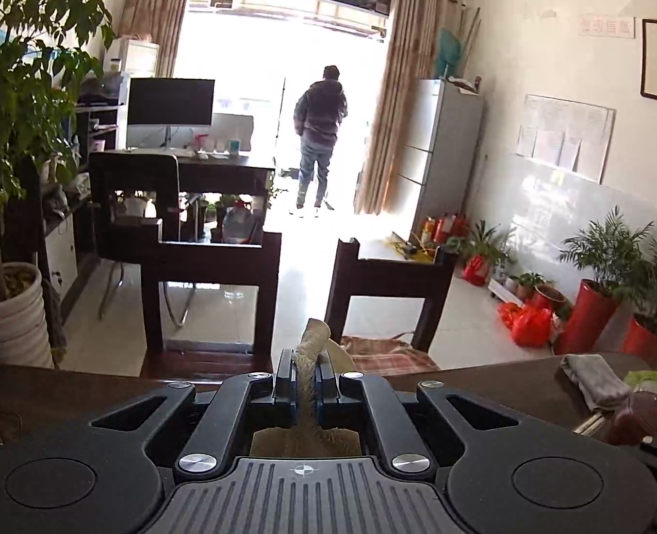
Say whether the spot at 191,60 is located less than 200 centimetres from the camera that shot this. Yes or no?
Answer:
No.
Tell me whether the spot at 243,81 is closer to the camera than the table at 48,392. Yes or no?
Answer:
No.
What's the range from the camera to the standing person at 320,132 (centimeters)?
Answer:
About 346 centimetres.
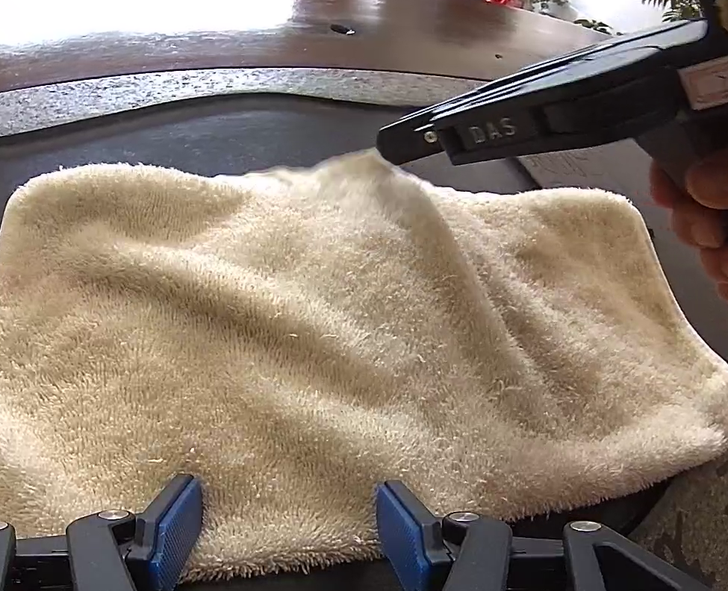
Say whether the wooden table at 143,33 is located less than 20 centimetres from the camera that shot this. Yes or no?
Answer:
No.
Tell me whether the cream towel at 308,331 is closer to the camera than the spot at 334,212. Yes or no?
Answer:
Yes.
What's the range from the camera to the spot at 496,485 (centimeters)?
Answer:
About 18 centimetres.
